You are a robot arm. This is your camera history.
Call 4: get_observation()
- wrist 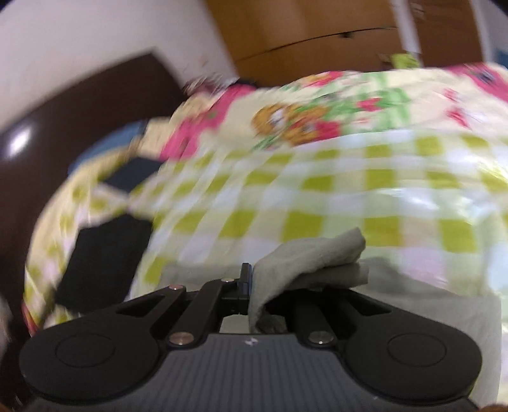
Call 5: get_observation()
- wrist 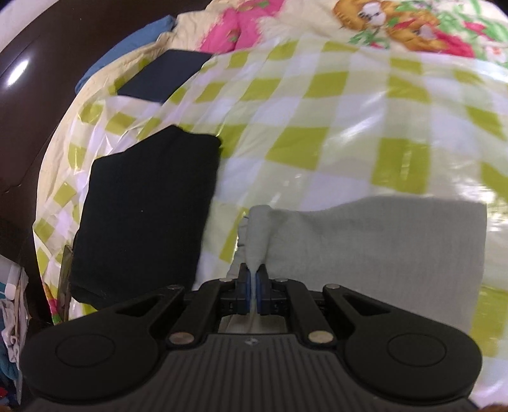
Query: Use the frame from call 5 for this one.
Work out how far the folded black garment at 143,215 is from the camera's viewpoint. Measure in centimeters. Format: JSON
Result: {"value_cm": 24.3}
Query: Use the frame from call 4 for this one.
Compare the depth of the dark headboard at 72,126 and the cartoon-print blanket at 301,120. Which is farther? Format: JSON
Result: {"value": "dark headboard"}
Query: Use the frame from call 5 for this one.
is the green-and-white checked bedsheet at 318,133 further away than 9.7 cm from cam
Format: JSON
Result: {"value": true}
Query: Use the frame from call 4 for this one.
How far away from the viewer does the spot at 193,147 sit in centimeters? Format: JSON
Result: {"value_cm": 74.8}
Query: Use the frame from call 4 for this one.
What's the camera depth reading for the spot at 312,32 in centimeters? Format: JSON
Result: {"value_cm": 152.6}
